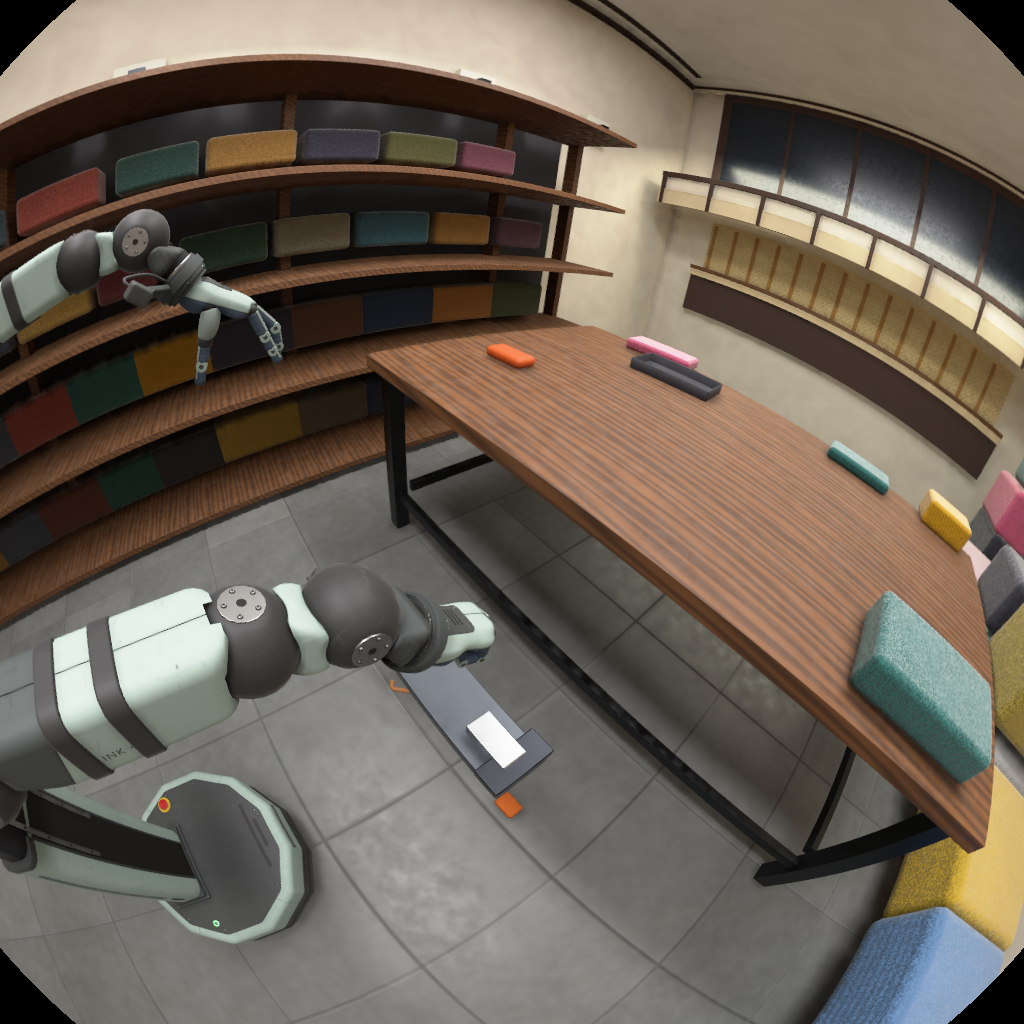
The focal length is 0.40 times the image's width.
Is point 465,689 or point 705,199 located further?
point 705,199

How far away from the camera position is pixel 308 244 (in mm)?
1657

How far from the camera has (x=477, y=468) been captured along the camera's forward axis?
244.3 centimetres

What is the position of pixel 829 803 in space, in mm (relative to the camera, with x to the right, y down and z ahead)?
(1105, 1015, 835)

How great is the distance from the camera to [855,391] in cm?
322.3

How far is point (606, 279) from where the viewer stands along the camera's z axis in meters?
4.007

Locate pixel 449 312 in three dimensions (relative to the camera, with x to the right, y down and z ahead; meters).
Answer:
(-0.430, -1.373, 2.539)

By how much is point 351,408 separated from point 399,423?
1094mm

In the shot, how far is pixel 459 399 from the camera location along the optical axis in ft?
3.886

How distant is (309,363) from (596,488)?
183.8cm

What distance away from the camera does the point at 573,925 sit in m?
0.746

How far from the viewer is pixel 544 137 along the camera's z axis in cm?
218.5

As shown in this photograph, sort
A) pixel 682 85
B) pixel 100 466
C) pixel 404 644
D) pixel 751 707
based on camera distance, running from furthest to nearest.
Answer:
pixel 682 85 > pixel 100 466 > pixel 751 707 > pixel 404 644

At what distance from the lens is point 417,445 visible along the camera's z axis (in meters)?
2.569

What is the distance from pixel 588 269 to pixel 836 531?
250.5 centimetres

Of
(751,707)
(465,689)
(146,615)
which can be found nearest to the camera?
(146,615)

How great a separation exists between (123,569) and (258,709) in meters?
1.245

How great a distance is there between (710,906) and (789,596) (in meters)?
1.118

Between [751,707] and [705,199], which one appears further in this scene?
[705,199]

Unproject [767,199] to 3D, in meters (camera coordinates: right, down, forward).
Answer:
(2.501, -3.060, 2.562)

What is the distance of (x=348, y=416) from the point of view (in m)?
2.498

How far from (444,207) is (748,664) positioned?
3367mm

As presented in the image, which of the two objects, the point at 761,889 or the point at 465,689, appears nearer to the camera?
the point at 465,689
